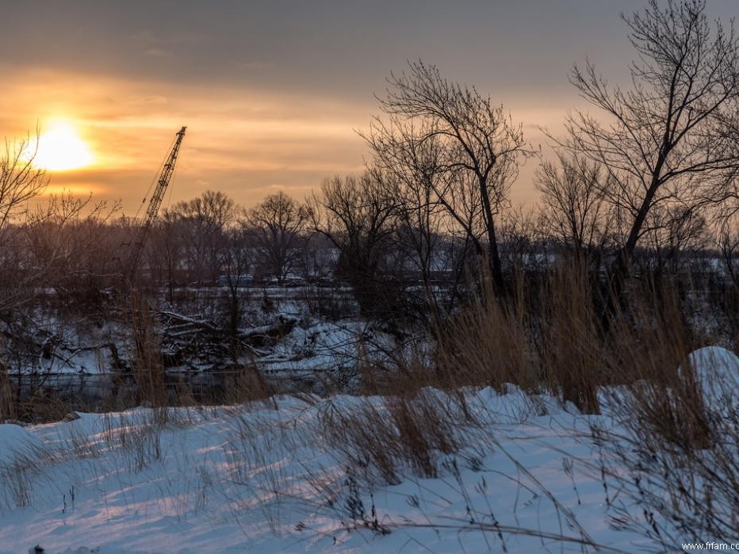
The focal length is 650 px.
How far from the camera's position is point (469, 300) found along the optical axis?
23.7ft

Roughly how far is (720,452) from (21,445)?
6521mm

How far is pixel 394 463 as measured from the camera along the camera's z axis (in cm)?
405

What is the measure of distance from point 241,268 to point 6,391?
5035 centimetres

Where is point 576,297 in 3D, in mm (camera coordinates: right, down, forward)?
(1562, 156, 4897)

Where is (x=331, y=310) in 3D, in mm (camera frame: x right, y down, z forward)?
(-1433, 1243, 24267)

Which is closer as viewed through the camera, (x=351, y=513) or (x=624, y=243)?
(x=351, y=513)

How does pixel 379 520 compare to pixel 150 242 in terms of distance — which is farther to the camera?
pixel 150 242

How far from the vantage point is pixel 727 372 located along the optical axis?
3877 millimetres

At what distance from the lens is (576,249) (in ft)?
17.2

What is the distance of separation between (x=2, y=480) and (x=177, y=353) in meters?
20.7

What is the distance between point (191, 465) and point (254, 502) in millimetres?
1348

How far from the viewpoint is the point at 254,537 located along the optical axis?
11.9 feet

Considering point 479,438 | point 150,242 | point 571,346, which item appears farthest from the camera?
point 150,242

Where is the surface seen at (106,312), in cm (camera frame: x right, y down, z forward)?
(-397, 54, 986)

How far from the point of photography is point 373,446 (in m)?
4.07

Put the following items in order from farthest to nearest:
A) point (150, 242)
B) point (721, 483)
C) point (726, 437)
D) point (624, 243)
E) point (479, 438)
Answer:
point (150, 242) → point (624, 243) → point (479, 438) → point (726, 437) → point (721, 483)

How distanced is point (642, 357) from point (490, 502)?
1198 mm

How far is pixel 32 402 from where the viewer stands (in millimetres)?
12604

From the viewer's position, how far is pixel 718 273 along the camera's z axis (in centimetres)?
509

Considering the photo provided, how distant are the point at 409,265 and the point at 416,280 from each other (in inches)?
91.4

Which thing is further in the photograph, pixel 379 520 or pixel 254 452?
pixel 254 452

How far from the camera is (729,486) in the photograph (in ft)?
8.56
